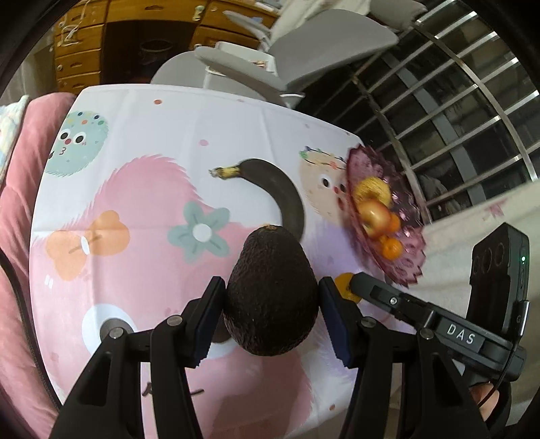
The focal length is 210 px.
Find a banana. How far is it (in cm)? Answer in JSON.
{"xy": [257, 171], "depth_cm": 26.3}
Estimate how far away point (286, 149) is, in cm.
33.6
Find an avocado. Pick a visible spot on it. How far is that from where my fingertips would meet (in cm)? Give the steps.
Where the fingertips would meet: pixel (268, 283), depth ≈ 13.1 cm
Avocado: pixel (270, 308), depth ≈ 9.2 cm
Ahead = object depth - fingertip depth = 9.2 - 13.1 = -3.9 cm
Right of the fingertips ≈ 0.1 cm
Down from the fingertips ≈ 0.2 cm
Total distance = √(ahead² + right² + down²) = √((-3.9)² + 0.1² + 0.2²) = 3.9 cm
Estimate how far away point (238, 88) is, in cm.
53.9
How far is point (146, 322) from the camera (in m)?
0.167
